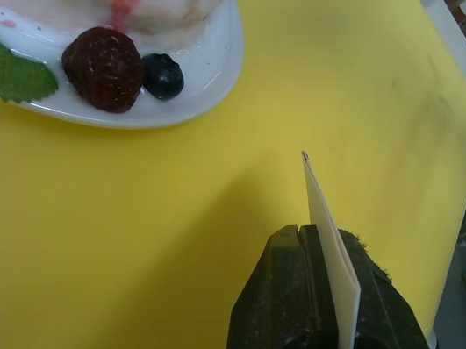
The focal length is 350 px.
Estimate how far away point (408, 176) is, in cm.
20.8
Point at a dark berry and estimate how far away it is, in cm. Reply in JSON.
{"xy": [101, 61], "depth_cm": 8.0}
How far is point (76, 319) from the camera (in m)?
0.080
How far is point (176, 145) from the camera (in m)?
0.111
